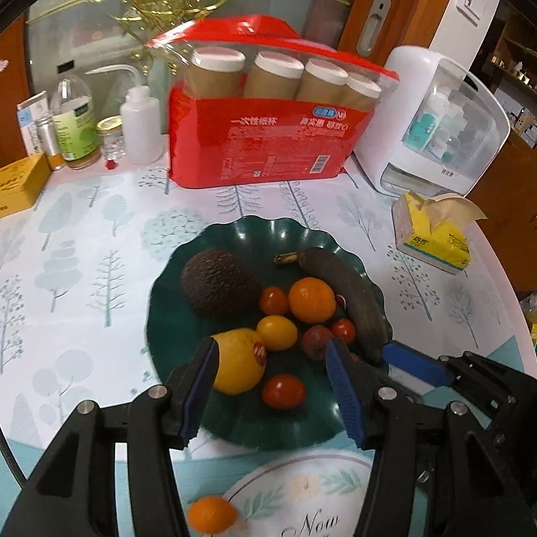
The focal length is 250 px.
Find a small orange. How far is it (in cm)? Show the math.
Pixel: (312, 305)
Edge pixels: (306, 277), (317, 323)
Apparent span = sqrt((317 - 306)^2 + (323 - 277)^2) = 47 px
Real span: about 4.4 cm
Distance from the camera = focal length * real span / apparent span = 250 * 4.4 / 47 = 23.4 cm
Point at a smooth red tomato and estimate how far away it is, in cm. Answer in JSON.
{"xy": [283, 392], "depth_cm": 18.9}
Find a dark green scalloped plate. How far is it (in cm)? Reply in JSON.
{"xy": [241, 420], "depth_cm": 18.7}
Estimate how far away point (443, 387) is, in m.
0.245
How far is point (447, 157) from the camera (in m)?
0.326
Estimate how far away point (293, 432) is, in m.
0.186
